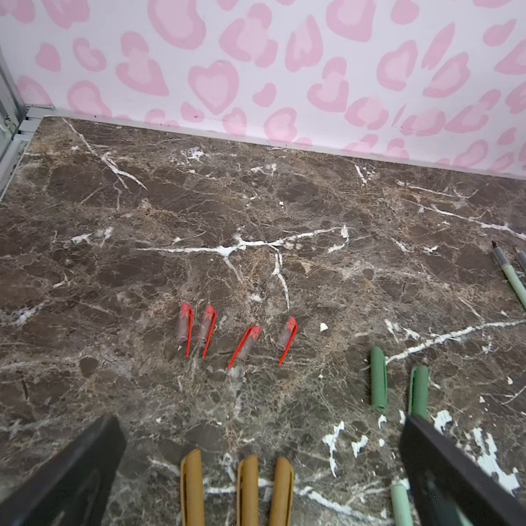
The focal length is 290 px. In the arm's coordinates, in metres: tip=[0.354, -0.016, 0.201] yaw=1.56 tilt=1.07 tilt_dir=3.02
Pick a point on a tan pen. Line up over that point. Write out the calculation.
Tan pen: pixel (191, 463)
Going straight down, the gripper lands at: (211, 459)
Error right in the picture ~ -0.016 m
Error up in the picture ~ -0.002 m
Picture right, in the arm's axes = (cos(yaw), sin(yaw)) = (cos(1.56), sin(1.56)) = (0.011, 1.000)
Picture up, in the arm's axes = (-sin(yaw), cos(yaw)) = (-1.000, 0.011)
Move = error right * picture right + error up * picture up = -0.016 * (0.011, 1.000) + (-0.002) * (-1.000, 0.011) = (0.002, -0.016) m
Goal = tip + move = (0.354, -0.016) + (0.002, -0.016) = (0.356, -0.032) m
Length of the move = sqrt(0.002**2 + (-0.016)**2) = 0.016 m
Already lined up (within 0.02 m)? 0.016 < 0.02, so yes
